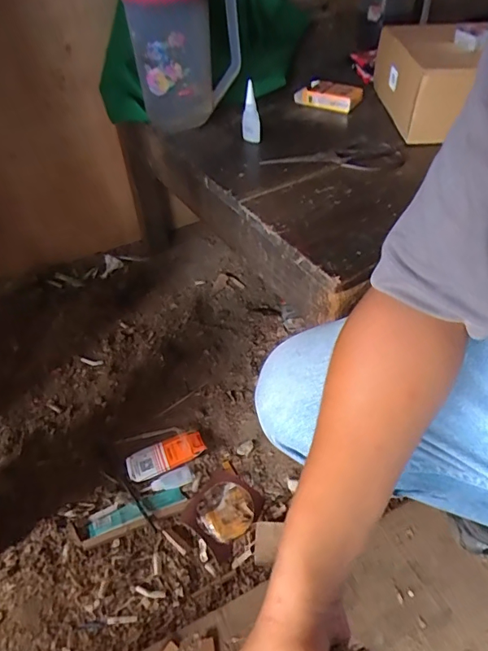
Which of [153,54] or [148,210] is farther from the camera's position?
[148,210]

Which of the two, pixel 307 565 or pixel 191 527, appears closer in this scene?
pixel 307 565

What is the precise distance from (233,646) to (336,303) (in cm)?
41.3

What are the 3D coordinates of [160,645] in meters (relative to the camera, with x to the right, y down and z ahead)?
(-0.097, 0.372, 0.539)

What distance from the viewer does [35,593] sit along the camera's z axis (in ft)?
2.00

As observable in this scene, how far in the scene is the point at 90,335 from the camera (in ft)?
3.05

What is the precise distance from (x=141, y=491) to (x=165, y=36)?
0.71 m

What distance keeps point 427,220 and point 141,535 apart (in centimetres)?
57.9

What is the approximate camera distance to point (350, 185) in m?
0.66

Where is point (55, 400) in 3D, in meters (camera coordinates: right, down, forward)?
(-0.336, 0.134, 0.827)

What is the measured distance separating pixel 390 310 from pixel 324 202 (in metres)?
0.32

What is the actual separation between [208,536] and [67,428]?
30.6 cm

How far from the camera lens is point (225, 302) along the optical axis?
102.1cm

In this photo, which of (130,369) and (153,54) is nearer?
(153,54)

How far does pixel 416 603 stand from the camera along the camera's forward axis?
0.56 metres

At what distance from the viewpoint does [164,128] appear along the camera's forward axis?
788 mm

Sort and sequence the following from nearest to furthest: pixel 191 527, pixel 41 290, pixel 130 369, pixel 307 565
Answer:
1. pixel 307 565
2. pixel 191 527
3. pixel 130 369
4. pixel 41 290

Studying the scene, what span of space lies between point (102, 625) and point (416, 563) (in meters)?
0.41

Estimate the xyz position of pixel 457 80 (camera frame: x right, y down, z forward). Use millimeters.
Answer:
(318, -364, 690)

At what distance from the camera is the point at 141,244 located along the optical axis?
3.667ft

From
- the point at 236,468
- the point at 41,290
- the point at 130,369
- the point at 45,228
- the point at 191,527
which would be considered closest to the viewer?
the point at 191,527

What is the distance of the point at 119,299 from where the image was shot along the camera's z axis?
101.9 centimetres

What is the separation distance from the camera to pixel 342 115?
0.88 meters
